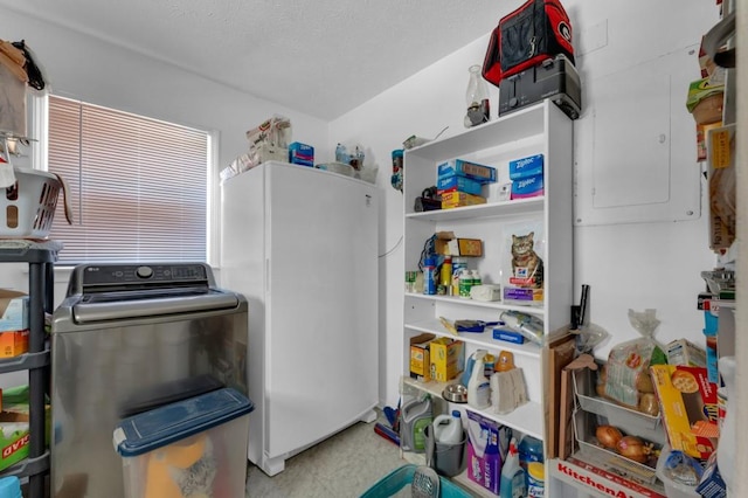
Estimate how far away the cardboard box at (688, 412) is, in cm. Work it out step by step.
Endpoints: (680, 365), (703, 460)
Actual size ≈ 31.9 cm
Size in pixels = √((703 − 680)² + (460 − 365)²) = 98 px
Focal length ≈ 320 px
Distance = focal length × actual size / size in pixels = 320 × 31.9 / 98 = 104.2 cm
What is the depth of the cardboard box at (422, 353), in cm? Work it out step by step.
Endpoints: (423, 333), (417, 378)
Actual size ≈ 26.4 cm
Size in pixels = √((423 − 417)² + (378 − 333)²) = 45 px
Distance = focal length × actual size / size in pixels = 320 × 26.4 / 45 = 187.7 cm
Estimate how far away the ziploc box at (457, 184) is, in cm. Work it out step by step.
Endpoints: (437, 181), (482, 187)
Actual size ≈ 24.8 cm
Size in pixels = √((482 − 437)² + (187 − 181)²) = 45 px
Distance = focal length × actual size / size in pixels = 320 × 24.8 / 45 = 176.4 cm
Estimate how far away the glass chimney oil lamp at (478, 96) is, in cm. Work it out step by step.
Endpoints: (477, 64), (477, 125)
Actual size ≈ 32.8 cm
Size in pixels = 125 − 64 = 61 px
Distance = focal length × actual size / size in pixels = 320 × 32.8 / 61 = 172.1 cm
